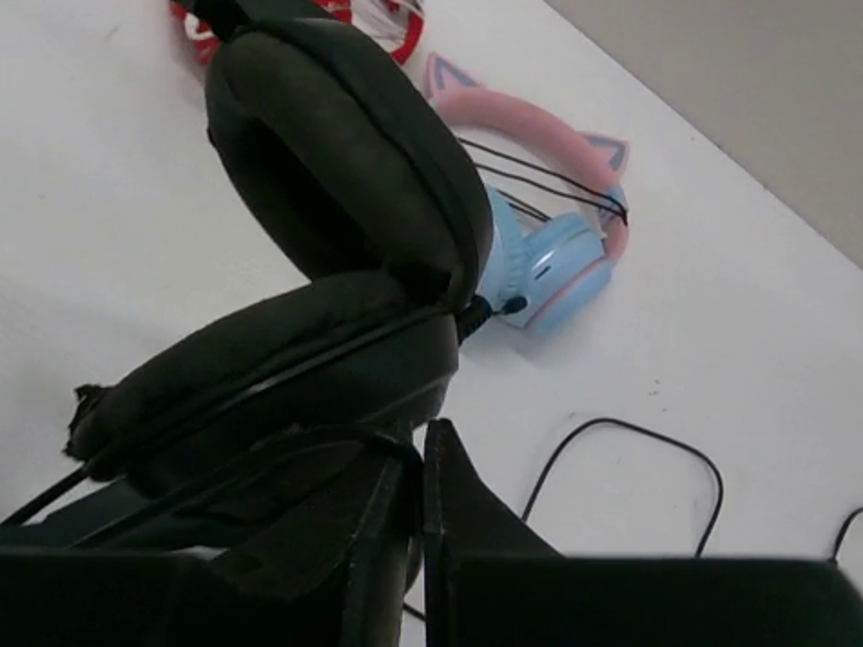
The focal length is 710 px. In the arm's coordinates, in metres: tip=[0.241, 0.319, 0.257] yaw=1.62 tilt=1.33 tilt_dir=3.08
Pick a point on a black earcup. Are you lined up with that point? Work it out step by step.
Black earcup: pixel (339, 156)
Spot straight below the gripper: (233, 568)
Error right in the picture ≈ -0.023 m (measured in the arm's xy plane; from this camera angle, the point appears right of the landing spot)
Error up in the picture ≈ 0.059 m
Picture right, in the arm's axes = (cos(yaw), sin(yaw)) = (cos(1.62), sin(1.62)) = (-0.049, 0.999)
Picture up, in the arm's axes = (-sin(yaw), cos(yaw)) = (-0.999, -0.049)
Move = error right × picture right + error up × picture up = -0.023 × (-0.049, 0.999) + 0.059 × (-0.999, -0.049) = (-0.058, -0.026) m
Target = tip + move = (0.241, 0.319) + (-0.058, -0.026) = (0.183, 0.293) m
Length of the move = √((-0.058)² + (-0.026)²) = 0.064 m
Lined up (within 0.02 m)? 0.064 ≥ 0.02, so no
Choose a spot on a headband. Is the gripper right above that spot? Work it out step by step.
Headband: pixel (463, 102)
Spot straight below the gripper: (233, 568)
Error right in the picture ≈ 0.118 m
Error up in the picture ≈ 0.330 m
Picture right, in the arm's axes = (cos(yaw), sin(yaw)) = (cos(1.62), sin(1.62)) = (-0.049, 0.999)
Picture up, in the arm's axes = (-sin(yaw), cos(yaw)) = (-0.999, -0.049)
Move = error right × picture right + error up × picture up = 0.118 × (-0.049, 0.999) + 0.330 × (-0.999, -0.049) = (-0.335, 0.102) m
Target = tip + move = (0.241, 0.319) + (-0.335, 0.102) = (-0.094, 0.421) m
Length of the move = √((-0.335)² + 0.102²) = 0.350 m
Lined up (within 0.02 m)? 0.350 ≥ 0.02, so no
